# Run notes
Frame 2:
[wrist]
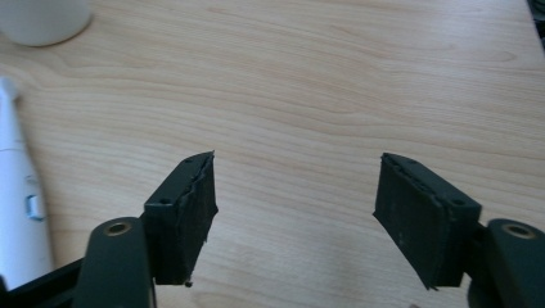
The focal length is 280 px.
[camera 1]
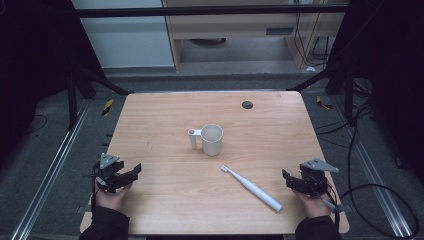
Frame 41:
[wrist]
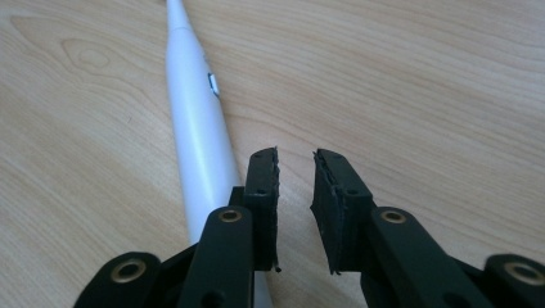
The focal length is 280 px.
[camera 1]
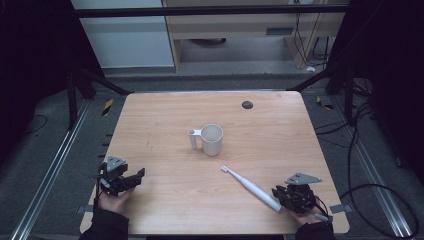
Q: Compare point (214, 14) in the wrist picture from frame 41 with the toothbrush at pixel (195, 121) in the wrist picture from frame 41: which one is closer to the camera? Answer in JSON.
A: {"answer": "toothbrush at pixel (195, 121) in the wrist picture from frame 41"}
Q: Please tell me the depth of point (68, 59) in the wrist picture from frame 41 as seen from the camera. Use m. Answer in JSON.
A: {"answer_m": 0.180}
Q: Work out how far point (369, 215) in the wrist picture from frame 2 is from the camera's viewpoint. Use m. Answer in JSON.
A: {"answer_m": 0.145}
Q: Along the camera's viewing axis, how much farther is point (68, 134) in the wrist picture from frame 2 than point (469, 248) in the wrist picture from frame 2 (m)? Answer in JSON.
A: {"answer_m": 0.112}
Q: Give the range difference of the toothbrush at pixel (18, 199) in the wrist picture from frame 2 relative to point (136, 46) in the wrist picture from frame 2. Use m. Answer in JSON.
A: {"answer_m": -0.093}
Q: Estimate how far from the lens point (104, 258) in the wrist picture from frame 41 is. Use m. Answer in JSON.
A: {"answer_m": 0.124}
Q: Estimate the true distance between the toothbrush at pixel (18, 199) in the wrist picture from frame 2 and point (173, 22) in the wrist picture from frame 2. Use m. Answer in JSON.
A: {"answer_m": 0.184}
